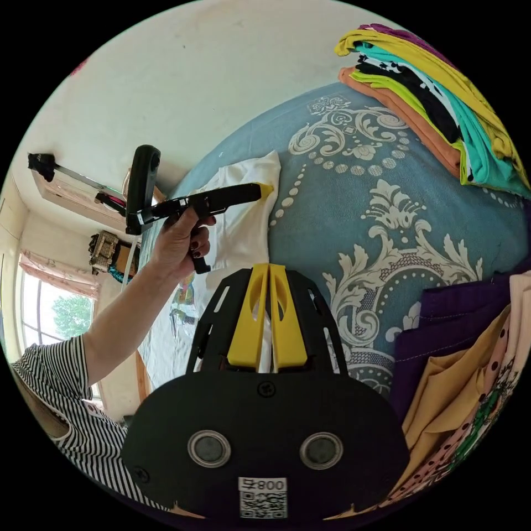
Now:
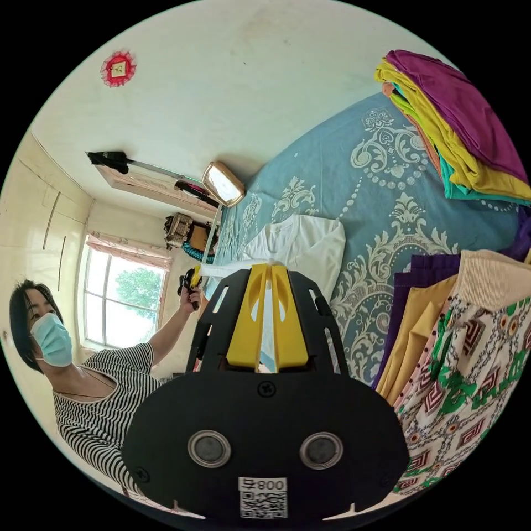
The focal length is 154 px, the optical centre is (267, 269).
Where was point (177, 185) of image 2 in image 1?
[98, 197]
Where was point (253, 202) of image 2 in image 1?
hidden
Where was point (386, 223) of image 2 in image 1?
[358, 230]
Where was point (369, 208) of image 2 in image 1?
[322, 207]
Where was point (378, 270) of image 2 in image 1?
[353, 324]
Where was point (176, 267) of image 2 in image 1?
[105, 295]
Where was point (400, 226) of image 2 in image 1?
[387, 235]
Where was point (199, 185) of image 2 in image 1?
[120, 196]
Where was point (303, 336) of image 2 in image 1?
on the gripper
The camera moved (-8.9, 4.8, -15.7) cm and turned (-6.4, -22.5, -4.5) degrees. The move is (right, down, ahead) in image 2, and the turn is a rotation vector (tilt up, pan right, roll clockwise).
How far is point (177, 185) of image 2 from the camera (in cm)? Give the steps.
Match in image 1: (98, 197)
Lens distortion: too large to triangulate
Depth by eye: about 127.3 cm
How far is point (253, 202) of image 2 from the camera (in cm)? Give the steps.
Match in image 1: hidden, so can't triangulate
Depth by eye: about 92.3 cm
